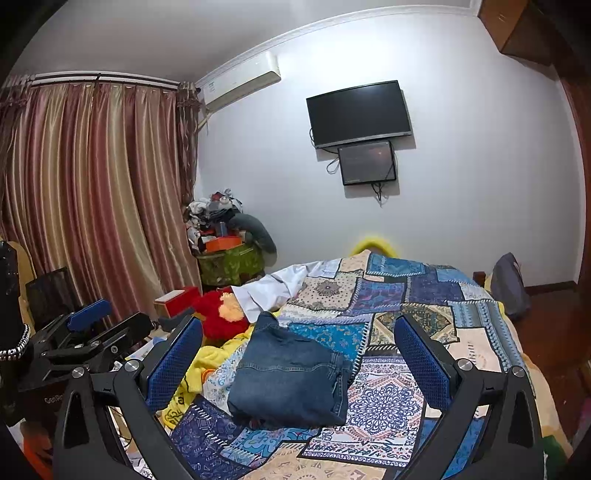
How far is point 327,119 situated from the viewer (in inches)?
60.05

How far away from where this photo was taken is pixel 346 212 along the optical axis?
5.724ft

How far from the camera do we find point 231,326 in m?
0.775

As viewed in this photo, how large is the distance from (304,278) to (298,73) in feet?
5.691

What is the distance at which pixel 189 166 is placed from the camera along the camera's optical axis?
2.093 m

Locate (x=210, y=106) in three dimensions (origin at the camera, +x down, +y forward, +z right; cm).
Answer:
(-149.8, 191.9, -92.0)

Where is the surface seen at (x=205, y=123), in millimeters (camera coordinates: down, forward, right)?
(-1400, 2096, -1035)

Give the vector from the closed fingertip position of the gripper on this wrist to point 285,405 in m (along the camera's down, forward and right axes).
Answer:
(0.256, 0.222, -0.025)

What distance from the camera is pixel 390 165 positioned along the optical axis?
56.16 inches

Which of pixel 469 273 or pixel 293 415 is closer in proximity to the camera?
pixel 293 415

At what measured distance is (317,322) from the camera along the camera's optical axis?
0.697 meters

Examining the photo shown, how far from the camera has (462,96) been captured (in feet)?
3.481

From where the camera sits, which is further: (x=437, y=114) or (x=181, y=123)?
(x=181, y=123)

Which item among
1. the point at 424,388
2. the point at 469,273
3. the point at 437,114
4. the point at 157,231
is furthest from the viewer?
the point at 157,231

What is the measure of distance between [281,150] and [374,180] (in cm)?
83.9

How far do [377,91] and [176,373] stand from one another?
1832 millimetres

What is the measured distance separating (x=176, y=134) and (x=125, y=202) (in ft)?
3.097

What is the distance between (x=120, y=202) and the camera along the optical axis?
1.403m

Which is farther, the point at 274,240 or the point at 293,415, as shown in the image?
the point at 274,240

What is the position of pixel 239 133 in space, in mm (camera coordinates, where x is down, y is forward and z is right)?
(-1116, 1951, -572)

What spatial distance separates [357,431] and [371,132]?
1673 millimetres

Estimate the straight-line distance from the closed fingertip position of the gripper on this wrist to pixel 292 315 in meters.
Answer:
0.678

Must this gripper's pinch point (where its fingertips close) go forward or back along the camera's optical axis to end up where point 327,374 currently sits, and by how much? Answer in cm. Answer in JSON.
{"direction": "forward", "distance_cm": 28.1}

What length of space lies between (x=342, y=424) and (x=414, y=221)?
5.054 ft

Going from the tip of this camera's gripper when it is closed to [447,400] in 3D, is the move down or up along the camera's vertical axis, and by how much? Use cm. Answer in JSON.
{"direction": "down", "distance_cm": 2.2}

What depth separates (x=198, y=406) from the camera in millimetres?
417

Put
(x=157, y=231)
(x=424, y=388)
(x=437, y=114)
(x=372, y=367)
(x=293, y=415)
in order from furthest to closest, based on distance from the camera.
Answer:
1. (x=157, y=231)
2. (x=437, y=114)
3. (x=372, y=367)
4. (x=293, y=415)
5. (x=424, y=388)
